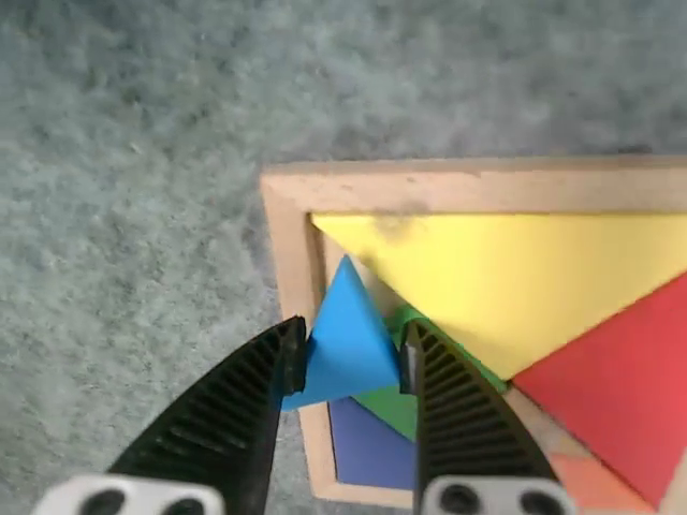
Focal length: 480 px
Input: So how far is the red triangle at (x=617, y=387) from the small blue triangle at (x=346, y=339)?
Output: 7.7 cm
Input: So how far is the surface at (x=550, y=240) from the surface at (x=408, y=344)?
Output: 4.2 cm
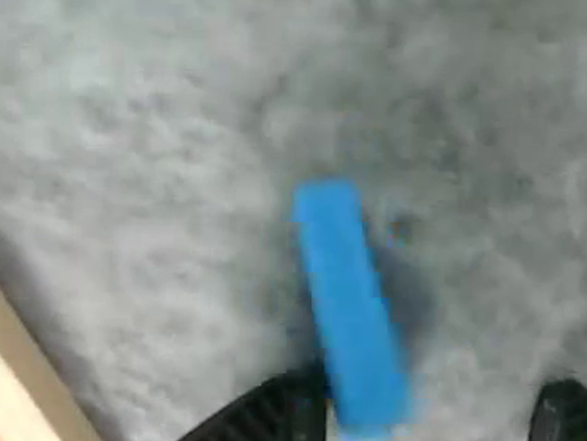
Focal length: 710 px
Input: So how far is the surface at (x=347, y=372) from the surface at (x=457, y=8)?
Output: 5.2 cm
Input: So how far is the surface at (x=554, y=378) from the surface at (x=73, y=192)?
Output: 8.2 cm
